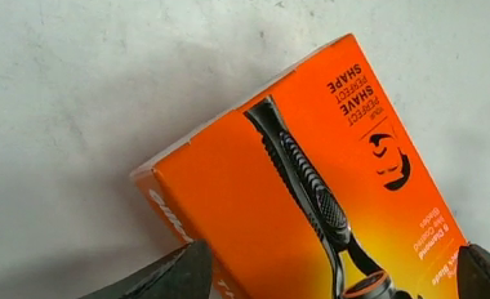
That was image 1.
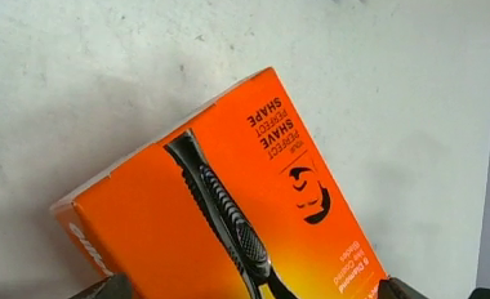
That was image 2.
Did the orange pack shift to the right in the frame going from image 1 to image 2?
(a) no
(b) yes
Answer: a
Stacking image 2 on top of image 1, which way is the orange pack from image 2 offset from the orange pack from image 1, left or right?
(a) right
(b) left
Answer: b
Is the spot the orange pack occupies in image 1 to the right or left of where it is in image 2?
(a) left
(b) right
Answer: b
